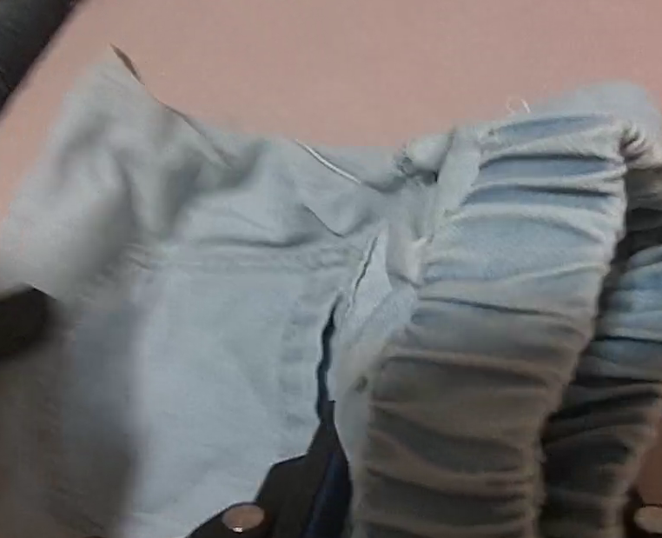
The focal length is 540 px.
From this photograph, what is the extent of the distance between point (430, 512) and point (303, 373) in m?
0.085

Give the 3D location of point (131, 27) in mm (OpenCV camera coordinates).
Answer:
(-194, -220, 442)

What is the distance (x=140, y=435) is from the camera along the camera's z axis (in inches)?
6.60

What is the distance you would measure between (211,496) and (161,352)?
5.4 centimetres

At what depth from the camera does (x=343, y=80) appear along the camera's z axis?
10.36 inches

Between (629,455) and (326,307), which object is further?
(326,307)

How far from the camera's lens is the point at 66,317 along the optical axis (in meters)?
0.188

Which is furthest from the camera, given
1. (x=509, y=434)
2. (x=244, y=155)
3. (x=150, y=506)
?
(x=244, y=155)

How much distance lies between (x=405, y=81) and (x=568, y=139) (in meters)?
0.187

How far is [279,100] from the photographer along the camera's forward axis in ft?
0.898

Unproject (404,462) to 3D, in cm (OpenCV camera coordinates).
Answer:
(0.9, 2.6, 7.0)

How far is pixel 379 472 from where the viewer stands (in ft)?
0.234

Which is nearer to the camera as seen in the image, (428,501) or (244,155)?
(428,501)

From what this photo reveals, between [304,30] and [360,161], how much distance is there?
184mm

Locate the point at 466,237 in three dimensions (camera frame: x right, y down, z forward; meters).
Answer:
(0.019, -0.005, 0.076)

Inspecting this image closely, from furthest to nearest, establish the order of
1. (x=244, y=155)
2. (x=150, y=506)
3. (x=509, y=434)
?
(x=244, y=155)
(x=150, y=506)
(x=509, y=434)

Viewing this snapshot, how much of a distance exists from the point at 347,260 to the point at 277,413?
4.8cm

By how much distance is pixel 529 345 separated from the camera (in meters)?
0.068

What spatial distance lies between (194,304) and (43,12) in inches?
21.11

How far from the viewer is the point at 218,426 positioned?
158 mm

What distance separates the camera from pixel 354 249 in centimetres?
15.8

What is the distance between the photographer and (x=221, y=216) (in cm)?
18.2
